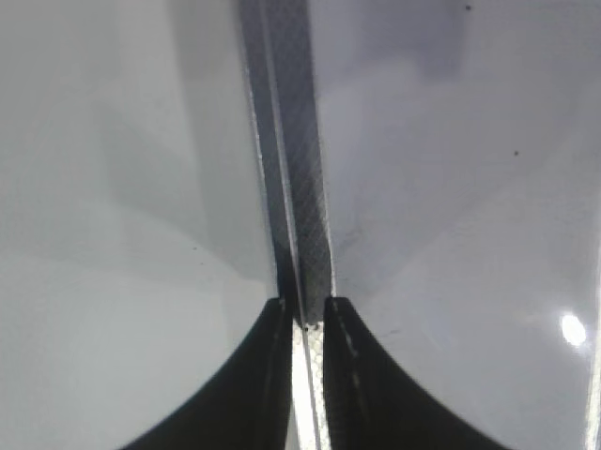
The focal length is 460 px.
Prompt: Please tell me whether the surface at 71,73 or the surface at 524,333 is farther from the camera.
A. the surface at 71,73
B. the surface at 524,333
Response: B

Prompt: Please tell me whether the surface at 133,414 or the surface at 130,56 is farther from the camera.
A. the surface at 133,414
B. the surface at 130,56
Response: A

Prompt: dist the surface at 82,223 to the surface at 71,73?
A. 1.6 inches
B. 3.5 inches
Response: A

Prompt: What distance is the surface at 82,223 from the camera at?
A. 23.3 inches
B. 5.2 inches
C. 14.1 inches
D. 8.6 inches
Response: B

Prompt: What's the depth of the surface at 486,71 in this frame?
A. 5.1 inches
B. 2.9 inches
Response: A

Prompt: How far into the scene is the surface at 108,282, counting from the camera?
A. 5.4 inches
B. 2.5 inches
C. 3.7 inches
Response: A

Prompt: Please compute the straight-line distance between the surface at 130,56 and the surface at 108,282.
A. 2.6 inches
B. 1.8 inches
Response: A

